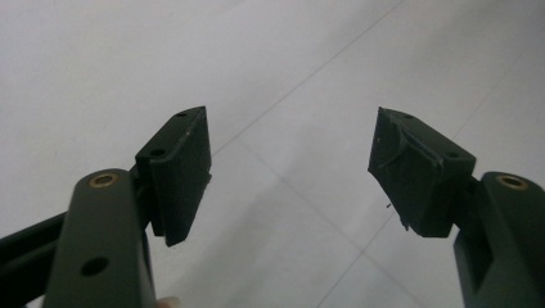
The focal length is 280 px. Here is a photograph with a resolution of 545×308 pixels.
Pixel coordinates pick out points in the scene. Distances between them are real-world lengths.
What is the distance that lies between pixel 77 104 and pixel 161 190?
14.7cm

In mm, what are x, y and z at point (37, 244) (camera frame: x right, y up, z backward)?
(-56, -22, -66)

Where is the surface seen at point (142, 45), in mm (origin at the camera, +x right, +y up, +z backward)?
(-97, 81, -206)

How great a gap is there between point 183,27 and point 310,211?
17.0 cm

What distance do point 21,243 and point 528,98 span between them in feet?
0.821

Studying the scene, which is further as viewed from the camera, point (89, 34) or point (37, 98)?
point (89, 34)

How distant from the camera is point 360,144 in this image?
162mm

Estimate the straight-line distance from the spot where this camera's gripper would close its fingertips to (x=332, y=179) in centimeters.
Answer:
5.6

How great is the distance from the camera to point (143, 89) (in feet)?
0.610

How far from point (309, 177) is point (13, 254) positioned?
0.121 m

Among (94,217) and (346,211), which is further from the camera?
(346,211)

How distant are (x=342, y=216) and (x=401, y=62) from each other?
0.388ft

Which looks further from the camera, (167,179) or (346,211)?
(346,211)

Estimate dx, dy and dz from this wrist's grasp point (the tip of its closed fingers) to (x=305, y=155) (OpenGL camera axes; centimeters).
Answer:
(1.4, -0.6, -5.2)

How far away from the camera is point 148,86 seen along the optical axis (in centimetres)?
18.7

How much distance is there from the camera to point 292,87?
18.4 cm

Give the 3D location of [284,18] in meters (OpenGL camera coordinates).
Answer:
(0.009, 0.105, -0.215)

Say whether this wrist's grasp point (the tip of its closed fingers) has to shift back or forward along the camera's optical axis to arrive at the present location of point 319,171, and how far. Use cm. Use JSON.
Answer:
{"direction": "forward", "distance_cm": 4.8}

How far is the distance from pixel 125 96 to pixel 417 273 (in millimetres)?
197

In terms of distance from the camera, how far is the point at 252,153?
0.161 metres

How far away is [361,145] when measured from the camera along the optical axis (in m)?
0.162

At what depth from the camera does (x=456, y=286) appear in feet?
0.411

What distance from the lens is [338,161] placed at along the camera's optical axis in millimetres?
158

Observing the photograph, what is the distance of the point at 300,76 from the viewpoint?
0.188 m

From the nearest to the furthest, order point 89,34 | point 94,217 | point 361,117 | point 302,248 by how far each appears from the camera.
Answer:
point 94,217 < point 302,248 < point 361,117 < point 89,34

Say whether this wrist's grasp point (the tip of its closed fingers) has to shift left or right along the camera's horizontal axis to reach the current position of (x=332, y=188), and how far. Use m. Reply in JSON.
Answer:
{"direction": "right", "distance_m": 0.027}

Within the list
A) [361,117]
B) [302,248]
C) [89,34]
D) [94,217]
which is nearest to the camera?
[94,217]
